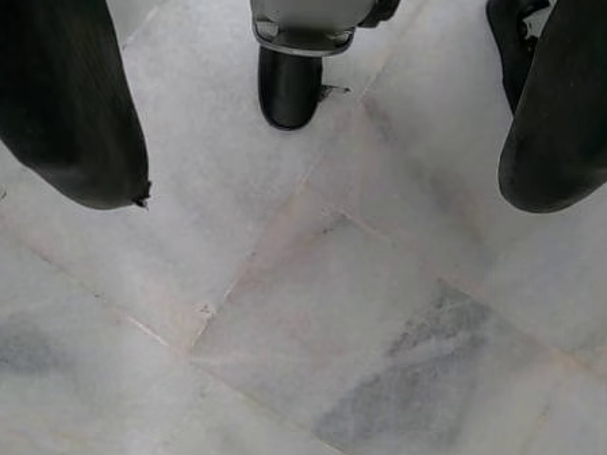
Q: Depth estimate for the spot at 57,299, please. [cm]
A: Close to 61.8 centimetres.
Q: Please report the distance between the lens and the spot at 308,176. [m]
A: Estimated at 0.625 metres.
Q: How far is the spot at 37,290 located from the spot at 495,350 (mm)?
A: They're about 550 millimetres apart.
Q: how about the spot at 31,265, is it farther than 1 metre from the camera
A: Nope
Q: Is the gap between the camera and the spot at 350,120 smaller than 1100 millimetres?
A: Yep
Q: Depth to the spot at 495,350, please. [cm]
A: The camera is 64.7 centimetres from the spot at 495,350.
